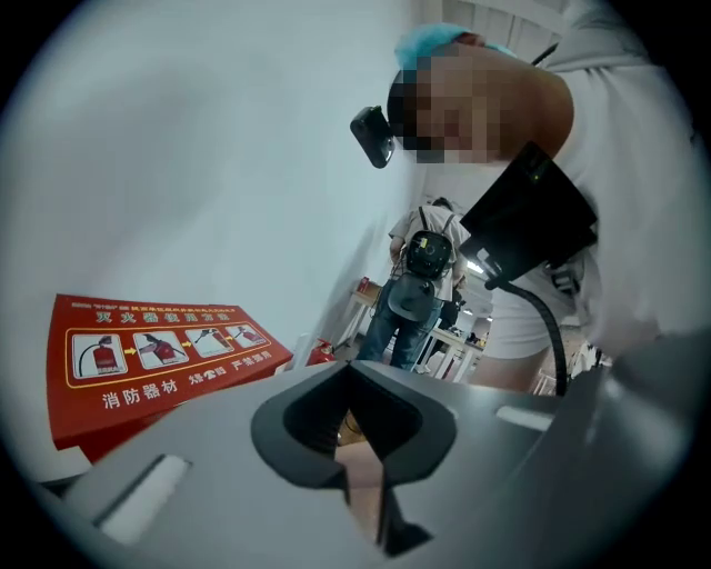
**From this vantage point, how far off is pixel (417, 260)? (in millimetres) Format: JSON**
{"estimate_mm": 877}

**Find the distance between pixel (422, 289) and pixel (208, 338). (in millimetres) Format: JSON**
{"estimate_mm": 879}

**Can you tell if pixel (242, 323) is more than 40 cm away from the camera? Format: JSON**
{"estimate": false}

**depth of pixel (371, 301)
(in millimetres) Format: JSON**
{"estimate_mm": 1255}

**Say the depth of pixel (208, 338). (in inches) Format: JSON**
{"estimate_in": 7}

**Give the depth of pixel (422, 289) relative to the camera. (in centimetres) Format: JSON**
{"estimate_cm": 86}

